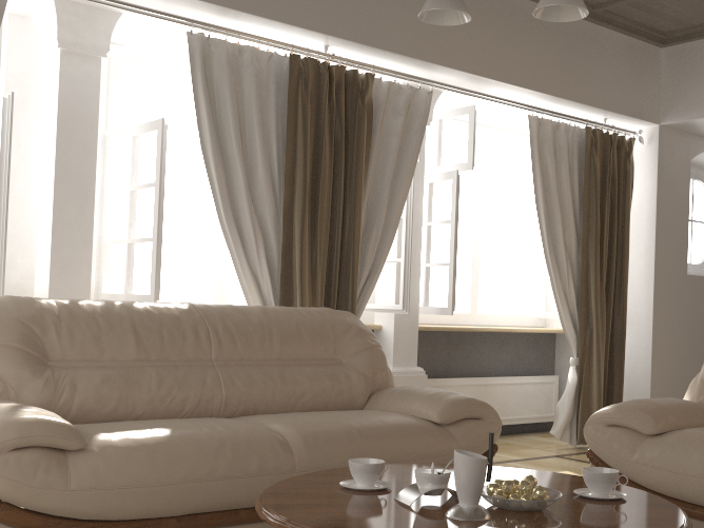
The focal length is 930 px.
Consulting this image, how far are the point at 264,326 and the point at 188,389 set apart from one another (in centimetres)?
50

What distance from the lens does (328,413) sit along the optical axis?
3.69m

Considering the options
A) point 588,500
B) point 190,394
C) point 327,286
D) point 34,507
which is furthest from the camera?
point 327,286

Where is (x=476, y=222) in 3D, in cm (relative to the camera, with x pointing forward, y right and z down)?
(689, 93, -30)

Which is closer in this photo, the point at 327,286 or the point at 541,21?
the point at 327,286

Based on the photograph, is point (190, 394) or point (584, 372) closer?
point (190, 394)

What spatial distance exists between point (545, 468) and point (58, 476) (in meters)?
3.35

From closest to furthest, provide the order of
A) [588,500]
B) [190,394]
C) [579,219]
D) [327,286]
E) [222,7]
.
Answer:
[588,500]
[190,394]
[222,7]
[327,286]
[579,219]

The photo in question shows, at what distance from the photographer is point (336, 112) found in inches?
199

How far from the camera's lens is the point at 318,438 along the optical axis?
336 cm

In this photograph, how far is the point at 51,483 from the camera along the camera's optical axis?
2759mm

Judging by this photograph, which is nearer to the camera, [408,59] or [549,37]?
[408,59]

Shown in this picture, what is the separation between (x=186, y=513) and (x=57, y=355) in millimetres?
802

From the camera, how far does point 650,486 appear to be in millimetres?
3534

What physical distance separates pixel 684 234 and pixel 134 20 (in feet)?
13.7

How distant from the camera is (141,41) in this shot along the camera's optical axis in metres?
5.20

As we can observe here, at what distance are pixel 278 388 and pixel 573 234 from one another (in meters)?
3.09

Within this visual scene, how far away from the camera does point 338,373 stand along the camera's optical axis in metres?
4.06

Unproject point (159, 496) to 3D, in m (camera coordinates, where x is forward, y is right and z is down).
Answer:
(2.96, -0.60, 0.73)

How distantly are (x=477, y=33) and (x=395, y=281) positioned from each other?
62.0 inches

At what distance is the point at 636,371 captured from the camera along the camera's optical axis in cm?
661

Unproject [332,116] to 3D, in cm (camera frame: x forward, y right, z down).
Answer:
(504, -10, -79)

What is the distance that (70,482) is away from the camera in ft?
9.18
